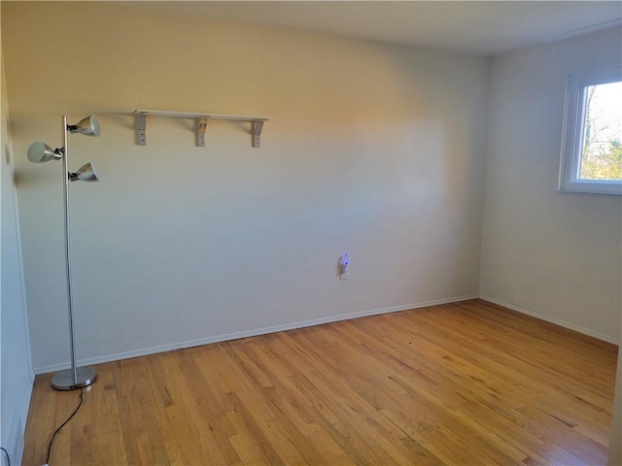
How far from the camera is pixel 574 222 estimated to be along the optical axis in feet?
11.7

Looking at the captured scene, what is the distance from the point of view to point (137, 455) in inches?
80.0

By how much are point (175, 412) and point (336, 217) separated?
77.1 inches

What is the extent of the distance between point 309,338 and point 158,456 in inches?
62.1

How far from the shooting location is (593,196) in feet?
11.2

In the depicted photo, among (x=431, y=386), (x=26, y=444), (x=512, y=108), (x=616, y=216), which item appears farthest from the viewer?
(x=512, y=108)

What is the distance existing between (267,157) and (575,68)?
2.56 metres

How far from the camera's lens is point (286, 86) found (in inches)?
132

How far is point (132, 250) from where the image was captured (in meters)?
3.00

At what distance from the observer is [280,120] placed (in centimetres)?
337

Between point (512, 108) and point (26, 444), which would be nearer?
point (26, 444)

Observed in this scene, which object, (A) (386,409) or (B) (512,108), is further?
(B) (512,108)

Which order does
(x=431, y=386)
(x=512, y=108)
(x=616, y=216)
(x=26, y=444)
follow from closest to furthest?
(x=26, y=444)
(x=431, y=386)
(x=616, y=216)
(x=512, y=108)

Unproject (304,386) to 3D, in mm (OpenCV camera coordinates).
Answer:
(-39, 942, 2670)

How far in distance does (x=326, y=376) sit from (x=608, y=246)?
241 centimetres

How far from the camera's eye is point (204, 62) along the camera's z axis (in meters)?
3.06

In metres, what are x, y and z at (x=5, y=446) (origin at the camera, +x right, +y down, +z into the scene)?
(-1.15, 0.80, 1.65)

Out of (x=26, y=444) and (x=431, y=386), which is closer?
(x=26, y=444)

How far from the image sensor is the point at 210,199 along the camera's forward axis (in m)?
3.20

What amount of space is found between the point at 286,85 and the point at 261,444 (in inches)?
97.8

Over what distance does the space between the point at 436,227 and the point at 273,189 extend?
171 centimetres

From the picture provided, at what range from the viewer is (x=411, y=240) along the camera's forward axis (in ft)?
13.3

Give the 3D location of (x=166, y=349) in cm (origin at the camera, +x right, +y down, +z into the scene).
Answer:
(-105, 85, 317)
